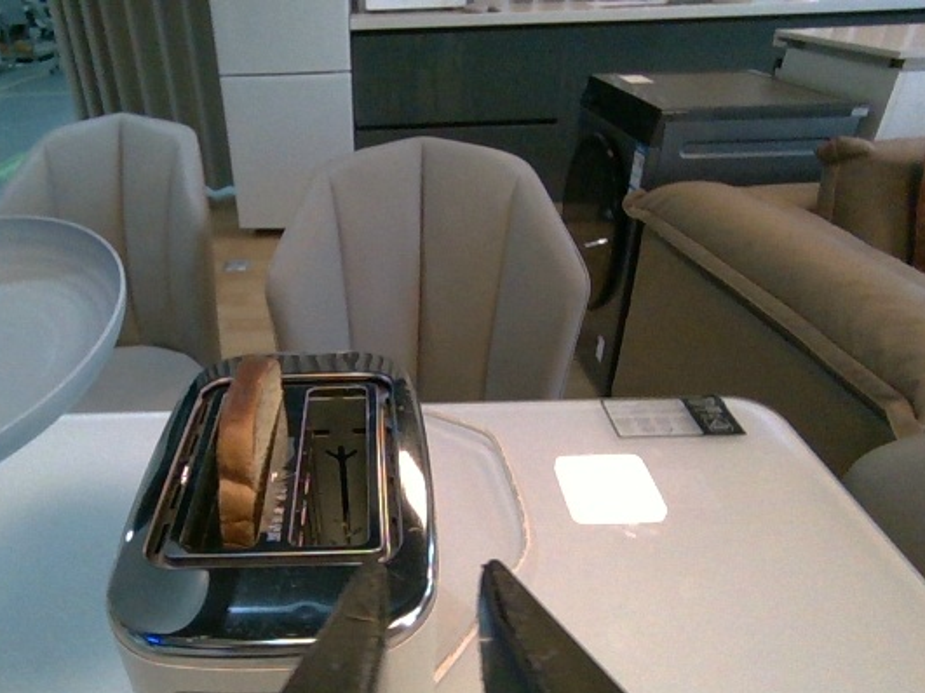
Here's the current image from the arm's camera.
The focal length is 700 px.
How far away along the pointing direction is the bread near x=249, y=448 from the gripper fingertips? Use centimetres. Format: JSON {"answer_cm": 22.1}
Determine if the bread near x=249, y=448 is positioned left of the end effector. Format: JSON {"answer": true}
